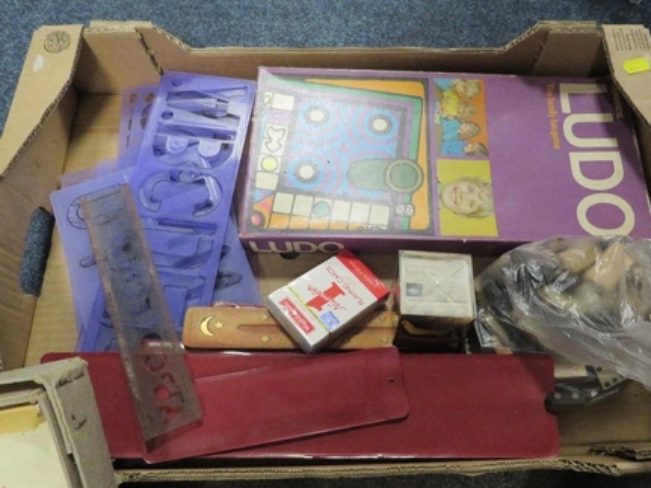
How broad is the ludo game box at (435,162)? No need to be exact.
Around 16 cm
How broad is the small white box at (327,301)? No need to be exact.
Around 6 cm
please estimate depth for the small white box at (327,301)
No need to be exact.
Around 75 cm
